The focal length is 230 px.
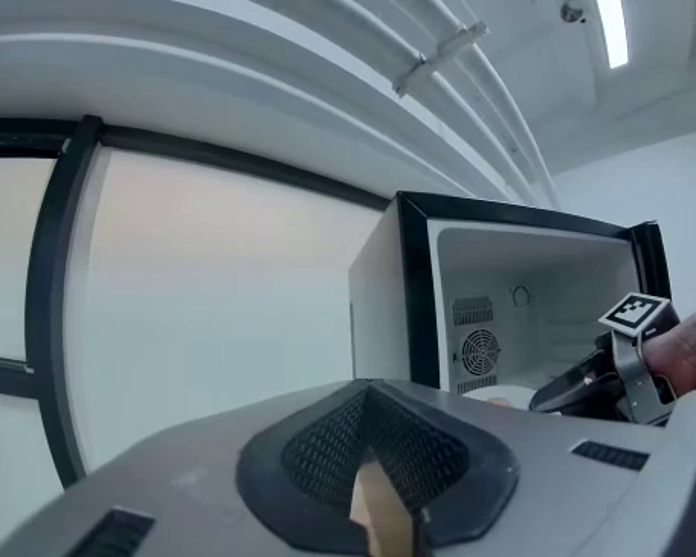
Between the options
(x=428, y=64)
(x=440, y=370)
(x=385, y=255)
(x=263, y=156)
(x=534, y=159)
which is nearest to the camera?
(x=440, y=370)

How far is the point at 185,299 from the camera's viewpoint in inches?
27.60

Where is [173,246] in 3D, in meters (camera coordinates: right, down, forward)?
(-0.608, -0.105, 0.698)

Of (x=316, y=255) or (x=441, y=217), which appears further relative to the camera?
(x=316, y=255)

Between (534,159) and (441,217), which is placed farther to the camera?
(534,159)

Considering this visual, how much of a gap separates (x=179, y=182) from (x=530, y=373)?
3.920 feet

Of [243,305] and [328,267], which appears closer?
[243,305]

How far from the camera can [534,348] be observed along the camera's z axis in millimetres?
381

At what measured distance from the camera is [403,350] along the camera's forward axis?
16.0 centimetres

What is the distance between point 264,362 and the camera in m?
0.813

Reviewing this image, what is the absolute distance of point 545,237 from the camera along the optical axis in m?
0.184

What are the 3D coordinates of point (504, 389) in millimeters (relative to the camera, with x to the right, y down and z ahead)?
(285, 210, 352)

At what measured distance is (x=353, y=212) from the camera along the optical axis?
1174mm

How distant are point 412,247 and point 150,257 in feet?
2.848

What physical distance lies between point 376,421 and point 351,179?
114.0 cm

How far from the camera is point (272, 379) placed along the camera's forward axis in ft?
2.682

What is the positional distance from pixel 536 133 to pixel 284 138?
3.309 metres

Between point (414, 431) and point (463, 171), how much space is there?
1.655 m

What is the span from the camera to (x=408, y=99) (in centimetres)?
84.6

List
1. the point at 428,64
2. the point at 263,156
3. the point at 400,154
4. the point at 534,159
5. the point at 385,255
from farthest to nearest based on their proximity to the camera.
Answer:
the point at 534,159 > the point at 400,154 > the point at 263,156 > the point at 428,64 > the point at 385,255

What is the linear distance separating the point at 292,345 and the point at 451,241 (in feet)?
2.674

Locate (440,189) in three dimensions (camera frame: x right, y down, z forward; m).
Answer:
(0.533, -0.514, 1.222)

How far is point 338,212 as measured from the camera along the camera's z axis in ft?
3.663
